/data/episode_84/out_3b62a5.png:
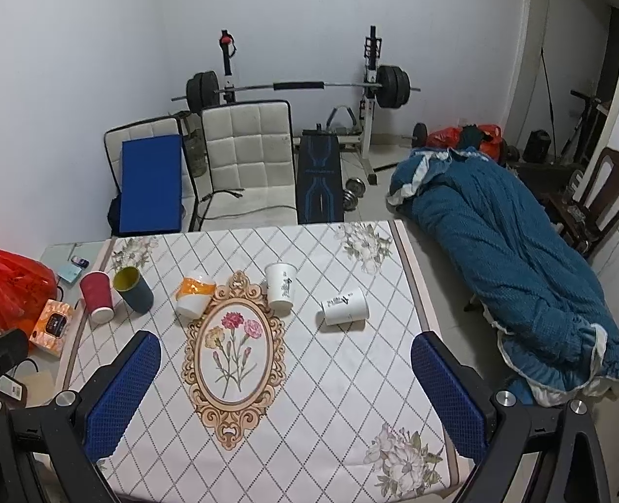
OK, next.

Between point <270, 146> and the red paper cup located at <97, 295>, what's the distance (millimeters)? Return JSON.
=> {"result_mm": 1006}
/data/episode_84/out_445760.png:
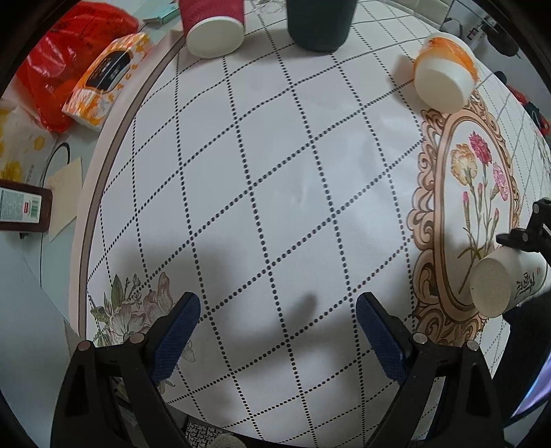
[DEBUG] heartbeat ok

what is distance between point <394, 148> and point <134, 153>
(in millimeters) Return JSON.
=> {"result_mm": 381}
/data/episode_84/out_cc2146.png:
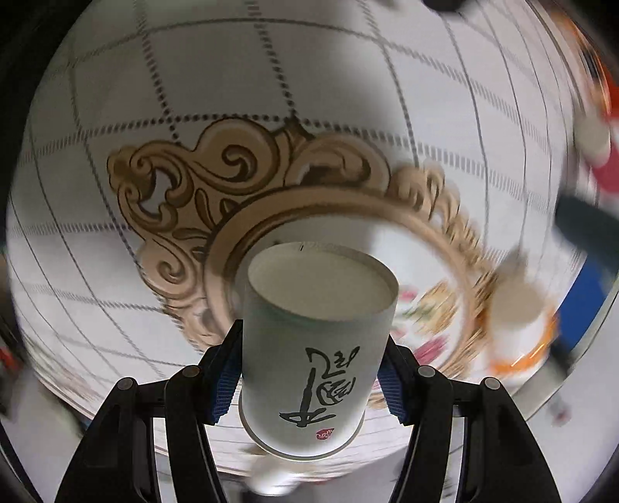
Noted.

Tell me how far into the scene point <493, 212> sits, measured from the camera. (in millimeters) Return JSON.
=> {"result_mm": 149}
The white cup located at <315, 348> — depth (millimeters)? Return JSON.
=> {"result_mm": 70}
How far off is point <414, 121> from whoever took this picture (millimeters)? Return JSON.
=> {"result_mm": 115}
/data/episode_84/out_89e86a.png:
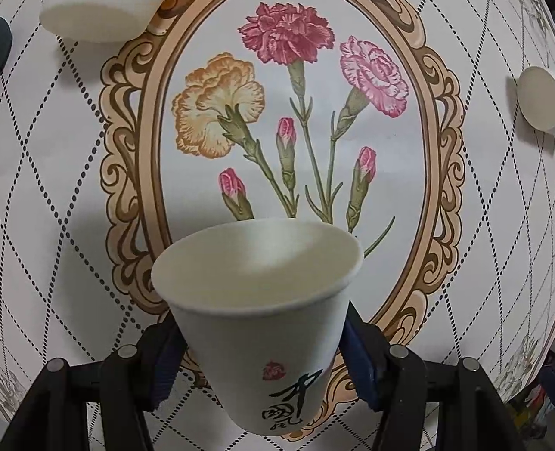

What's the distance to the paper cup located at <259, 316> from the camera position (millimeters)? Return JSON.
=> {"result_mm": 67}
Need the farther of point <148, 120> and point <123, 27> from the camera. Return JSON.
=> {"result": "point <148, 120>"}
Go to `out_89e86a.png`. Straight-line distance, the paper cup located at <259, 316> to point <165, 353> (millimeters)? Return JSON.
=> {"result_mm": 40}
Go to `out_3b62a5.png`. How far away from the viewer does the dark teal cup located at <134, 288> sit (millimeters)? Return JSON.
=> {"result_mm": 577}
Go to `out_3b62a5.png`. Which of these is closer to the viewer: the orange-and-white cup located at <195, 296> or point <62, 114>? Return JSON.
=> {"result": "orange-and-white cup located at <195, 296>"}
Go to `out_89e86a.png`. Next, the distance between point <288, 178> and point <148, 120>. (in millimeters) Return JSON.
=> {"result_mm": 79}
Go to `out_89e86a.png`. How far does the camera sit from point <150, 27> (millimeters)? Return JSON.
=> {"result_mm": 104}
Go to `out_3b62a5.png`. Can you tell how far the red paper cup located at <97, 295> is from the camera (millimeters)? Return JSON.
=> {"result_mm": 593}
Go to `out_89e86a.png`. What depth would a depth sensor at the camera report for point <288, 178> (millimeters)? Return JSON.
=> {"result_mm": 131}
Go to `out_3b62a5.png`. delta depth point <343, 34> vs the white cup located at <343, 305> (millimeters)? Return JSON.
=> {"result_mm": 1202}
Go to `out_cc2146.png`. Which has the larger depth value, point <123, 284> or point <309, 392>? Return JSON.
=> {"result": "point <123, 284>"}
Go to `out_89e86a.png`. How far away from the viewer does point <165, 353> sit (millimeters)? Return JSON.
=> {"result_mm": 77}
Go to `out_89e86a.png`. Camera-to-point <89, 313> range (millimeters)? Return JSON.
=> {"result_mm": 130}
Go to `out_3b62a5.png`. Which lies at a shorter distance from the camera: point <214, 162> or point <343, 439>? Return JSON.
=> {"result": "point <343, 439>"}
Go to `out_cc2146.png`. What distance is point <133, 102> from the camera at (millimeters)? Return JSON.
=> {"result_mm": 84}
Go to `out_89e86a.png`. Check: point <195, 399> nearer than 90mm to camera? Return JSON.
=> {"result": false}
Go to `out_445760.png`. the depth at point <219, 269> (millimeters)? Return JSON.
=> {"result_mm": 243}
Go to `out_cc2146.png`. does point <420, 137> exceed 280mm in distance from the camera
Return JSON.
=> {"result": false}
